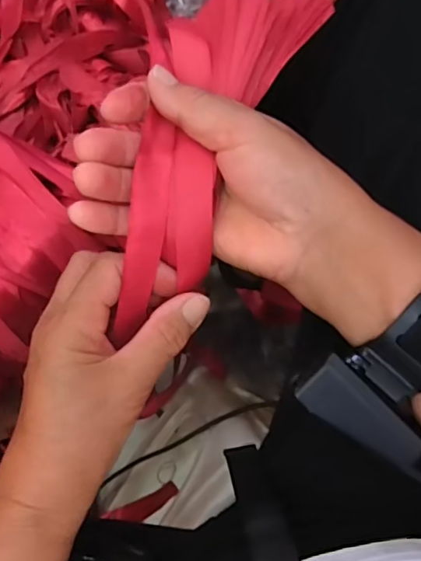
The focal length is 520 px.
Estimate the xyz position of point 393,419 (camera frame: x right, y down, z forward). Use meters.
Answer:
(0.091, 0.070, 0.263)

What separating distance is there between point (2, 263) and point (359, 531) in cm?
31.0

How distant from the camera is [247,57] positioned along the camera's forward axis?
0.275 metres

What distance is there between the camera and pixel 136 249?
277 millimetres

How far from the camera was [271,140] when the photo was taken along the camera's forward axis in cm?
25.2

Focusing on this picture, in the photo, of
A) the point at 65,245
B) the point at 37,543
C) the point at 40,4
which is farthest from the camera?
the point at 40,4

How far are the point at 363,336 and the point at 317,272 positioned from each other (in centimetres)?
4.1

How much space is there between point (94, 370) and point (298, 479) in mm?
183

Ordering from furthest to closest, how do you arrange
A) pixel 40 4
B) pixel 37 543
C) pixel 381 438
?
1. pixel 40 4
2. pixel 381 438
3. pixel 37 543

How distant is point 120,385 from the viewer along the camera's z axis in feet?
0.854

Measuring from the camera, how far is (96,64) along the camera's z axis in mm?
515

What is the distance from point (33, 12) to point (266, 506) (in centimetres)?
48.6

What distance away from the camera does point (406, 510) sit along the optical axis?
33.2 cm

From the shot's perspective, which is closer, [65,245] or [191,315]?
[191,315]

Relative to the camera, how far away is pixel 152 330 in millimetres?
272

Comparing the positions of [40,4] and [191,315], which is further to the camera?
[40,4]

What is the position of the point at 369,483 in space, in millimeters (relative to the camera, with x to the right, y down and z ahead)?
(105, 134, 348)

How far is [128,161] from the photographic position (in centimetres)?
27.0

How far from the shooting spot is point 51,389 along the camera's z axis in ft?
0.833

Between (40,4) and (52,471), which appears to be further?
(40,4)

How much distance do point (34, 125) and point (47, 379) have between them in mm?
305

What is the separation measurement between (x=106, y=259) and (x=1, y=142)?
189mm

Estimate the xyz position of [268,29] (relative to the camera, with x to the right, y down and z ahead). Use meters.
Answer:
(0.030, -0.131, 0.274)
